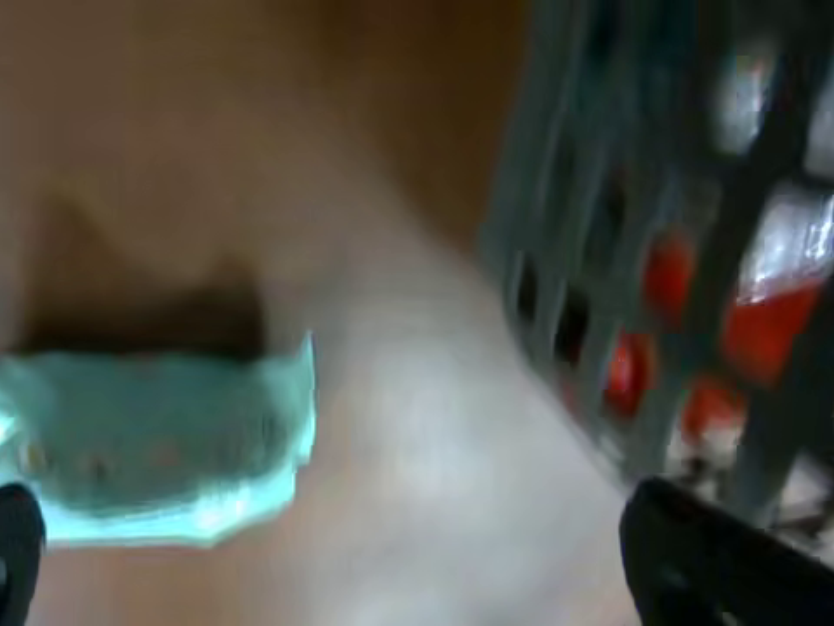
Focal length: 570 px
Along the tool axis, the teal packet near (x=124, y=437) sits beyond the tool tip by 6 centimetres.
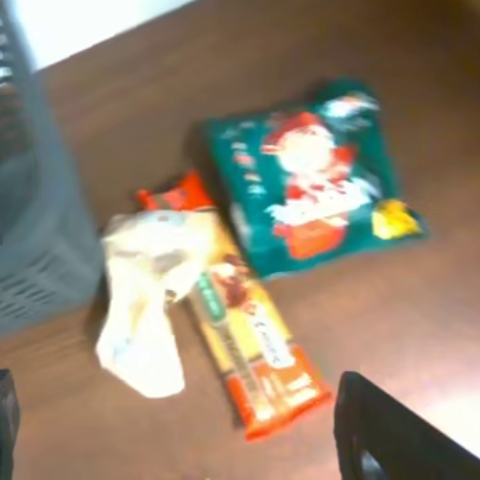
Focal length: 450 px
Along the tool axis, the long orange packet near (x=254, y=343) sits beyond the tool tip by 32 centimetres.
